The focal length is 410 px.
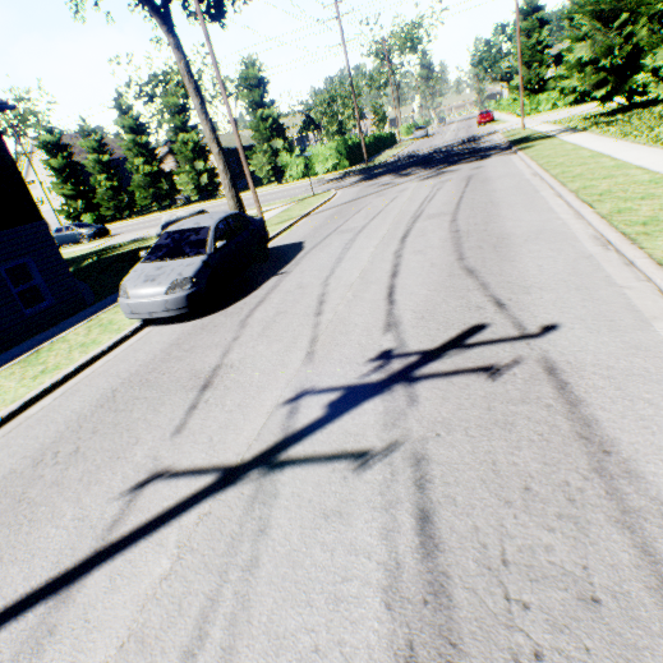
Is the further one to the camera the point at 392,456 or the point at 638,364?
the point at 638,364

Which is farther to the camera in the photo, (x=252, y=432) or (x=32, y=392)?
(x=32, y=392)

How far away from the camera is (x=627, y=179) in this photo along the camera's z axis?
31.9 feet

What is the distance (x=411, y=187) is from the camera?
57.3ft

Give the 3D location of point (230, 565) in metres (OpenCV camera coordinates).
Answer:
(-0.73, 1.68, 3.02)

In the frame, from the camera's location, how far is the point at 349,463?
12.0 ft

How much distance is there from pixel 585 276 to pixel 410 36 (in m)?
83.5

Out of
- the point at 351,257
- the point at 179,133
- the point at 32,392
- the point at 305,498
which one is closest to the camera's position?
the point at 305,498

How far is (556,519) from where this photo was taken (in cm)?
275

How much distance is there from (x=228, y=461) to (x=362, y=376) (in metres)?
1.77

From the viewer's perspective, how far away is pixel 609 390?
3.72m

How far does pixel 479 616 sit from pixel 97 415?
517cm

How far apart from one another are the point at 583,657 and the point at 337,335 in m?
4.39

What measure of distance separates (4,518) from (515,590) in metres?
4.64

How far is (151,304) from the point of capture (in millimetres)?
7974

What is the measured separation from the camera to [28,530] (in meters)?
3.88

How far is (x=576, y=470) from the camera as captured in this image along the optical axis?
120 inches

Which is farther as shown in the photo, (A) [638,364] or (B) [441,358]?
(B) [441,358]

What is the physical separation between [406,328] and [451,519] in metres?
3.10

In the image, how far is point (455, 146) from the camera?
31.3 meters

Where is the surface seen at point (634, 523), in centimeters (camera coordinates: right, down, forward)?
(188, 118, 261)

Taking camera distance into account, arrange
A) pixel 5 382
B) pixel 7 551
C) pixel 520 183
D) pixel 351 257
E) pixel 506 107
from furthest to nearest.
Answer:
1. pixel 506 107
2. pixel 520 183
3. pixel 351 257
4. pixel 5 382
5. pixel 7 551

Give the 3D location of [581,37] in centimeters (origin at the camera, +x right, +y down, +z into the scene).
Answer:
(2365, -2781, 3747)
